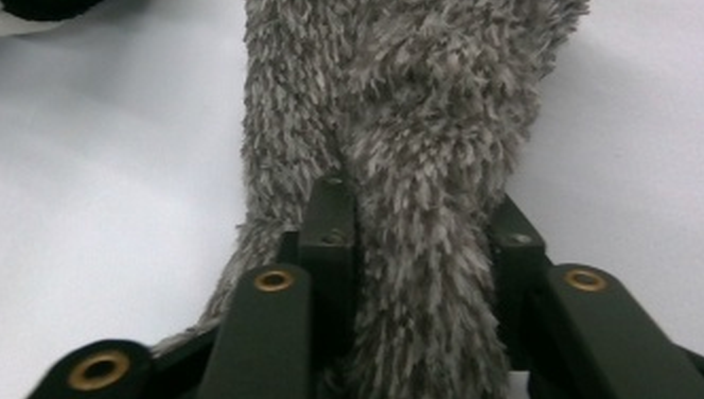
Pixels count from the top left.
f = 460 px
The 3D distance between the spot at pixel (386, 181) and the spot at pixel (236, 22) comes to 129 mm.
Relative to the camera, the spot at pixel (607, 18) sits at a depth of 148 mm.
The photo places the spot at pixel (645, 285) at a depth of 123 mm.
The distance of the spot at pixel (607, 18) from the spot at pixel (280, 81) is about 113 mm.
